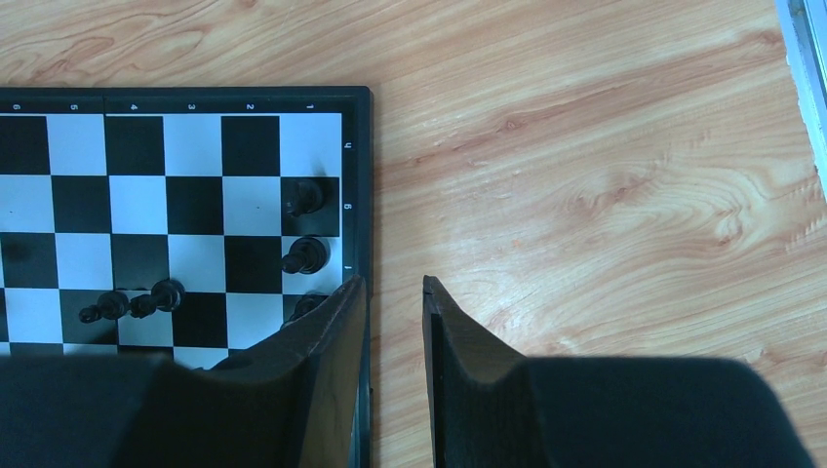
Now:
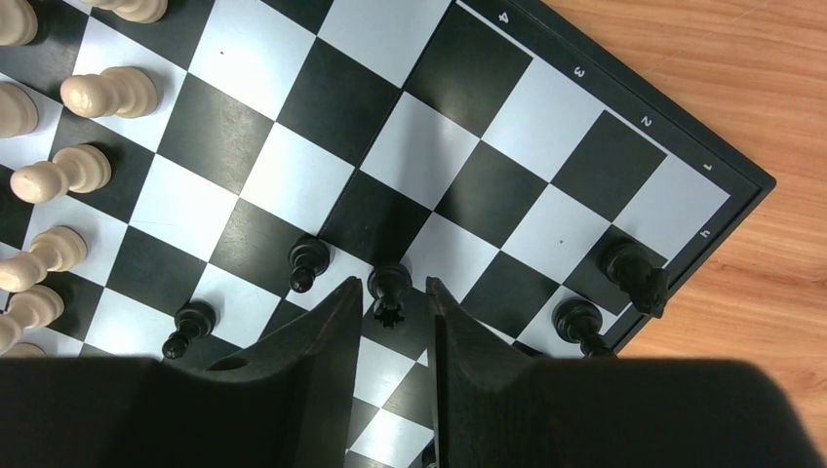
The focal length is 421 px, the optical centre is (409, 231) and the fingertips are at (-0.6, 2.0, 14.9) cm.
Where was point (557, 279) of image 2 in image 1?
[275, 233]
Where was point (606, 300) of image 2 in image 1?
[322, 230]
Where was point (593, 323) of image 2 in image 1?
[319, 250]
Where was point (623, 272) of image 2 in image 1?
[305, 204]
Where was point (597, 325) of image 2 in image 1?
[323, 250]
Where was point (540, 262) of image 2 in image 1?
[255, 228]
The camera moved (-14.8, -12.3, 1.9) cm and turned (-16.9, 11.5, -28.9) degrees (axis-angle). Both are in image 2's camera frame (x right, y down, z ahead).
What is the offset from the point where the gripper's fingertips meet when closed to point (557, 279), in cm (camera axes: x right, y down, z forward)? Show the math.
Match in image 1: (275, 233)
Lens distortion: small
Corrected for the turn = (275, 233) rotated by (16.9, -11.5, 28.9) degrees = (217, 3)
Parallax in x = 217 - 557 = -340 px
Pixels from centre = 217 - 409 = -192 px
Depth = (focal length * move right - pixels from centre * move ahead) / parallax = (421 * (-14.8) - (-192) * 1.9) / (-340) = (-6230.8 - (-364.8)) / (-340) = -5866 / (-340) = 17.3 cm
Right of the camera = (x - centre x) * depth / focal length = (557 - 409) * 17.3 / 421 = 6.1 cm
Down from the camera = (y - centre y) * depth / focal length = (279 - 231) * 17.3 / 421 = 2.0 cm
From the fingertips = (right, down, depth) - fingertips = (6.1, 2.0, 17.3) - (-0.6, 2.0, 14.9) = (6.7, 0.0, 2.4) cm
Between the fingers? no
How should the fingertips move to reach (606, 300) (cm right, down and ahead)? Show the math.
Match in image 1: (322, 230)
Lens distortion: small
Corrected for the turn = (322, 230) rotated by (16.9, -11.5, 28.9) degrees = (270, 31)
Parallax in x = 270 - 606 = -336 px
Pixels from centre = 270 - 409 = -139 px
Depth = (focal length * move right - pixels from centre * move ahead) / parallax = (421 * (-14.8) - (-139) * 1.9) / (-336) = (-6230.8 - (-264.1)) / (-336) = -5966.7 / (-336) = 17.8 cm
Right of the camera = (x - centre x) * depth / focal length = (606 - 409) * 17.8 / 421 = 8.3 cm
Down from the camera = (y - centre y) * depth / focal length = (300 - 231) * 17.8 / 421 = 2.9 cm
From the fingertips = (right, down, depth) - fingertips = (8.3, 2.9, 17.8) - (-0.6, 2.0, 14.9) = (8.9, 0.9, 2.9) cm
Between the fingers? no
